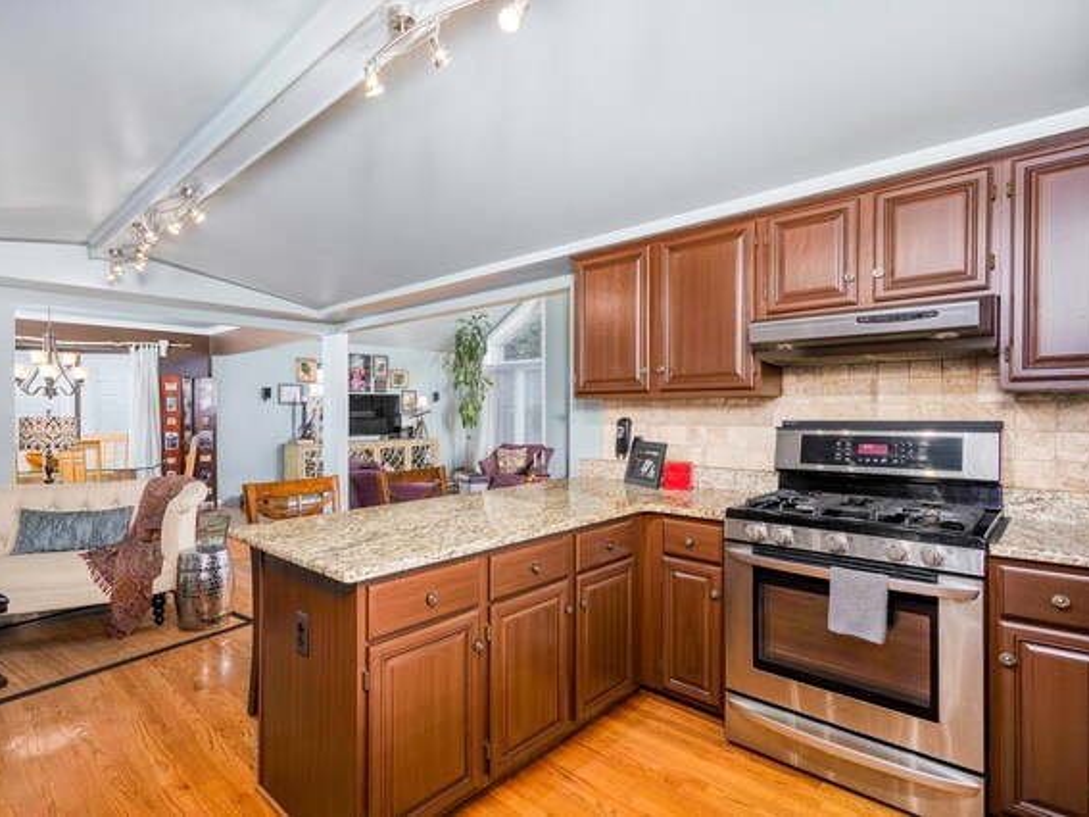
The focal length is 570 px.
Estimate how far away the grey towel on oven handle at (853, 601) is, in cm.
187.7
